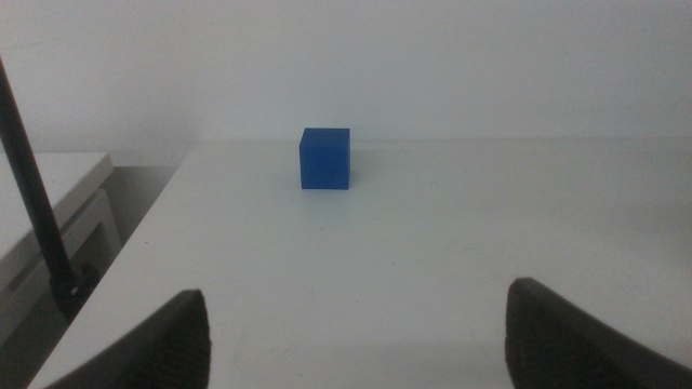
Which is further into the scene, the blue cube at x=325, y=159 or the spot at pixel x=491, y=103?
spot at pixel x=491, y=103
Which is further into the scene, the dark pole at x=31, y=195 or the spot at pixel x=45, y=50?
spot at pixel x=45, y=50
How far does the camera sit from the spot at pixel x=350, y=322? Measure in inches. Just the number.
14.0
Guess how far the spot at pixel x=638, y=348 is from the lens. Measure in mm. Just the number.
83
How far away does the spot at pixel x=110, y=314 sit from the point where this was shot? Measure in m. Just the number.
0.367
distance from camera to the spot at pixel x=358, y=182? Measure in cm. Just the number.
55.3
